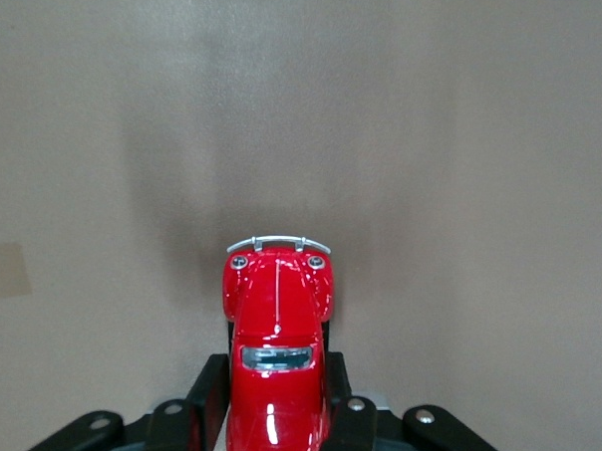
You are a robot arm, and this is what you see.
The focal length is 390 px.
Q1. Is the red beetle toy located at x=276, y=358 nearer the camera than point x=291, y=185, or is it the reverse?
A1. The red beetle toy located at x=276, y=358

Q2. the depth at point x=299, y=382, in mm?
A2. 131 mm

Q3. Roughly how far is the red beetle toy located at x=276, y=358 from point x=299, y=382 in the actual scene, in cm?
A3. 1.1 cm

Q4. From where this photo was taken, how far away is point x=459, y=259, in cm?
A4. 17.7 cm

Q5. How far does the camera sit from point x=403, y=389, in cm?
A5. 18.4 cm

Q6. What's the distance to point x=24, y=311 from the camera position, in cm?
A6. 16.7 cm

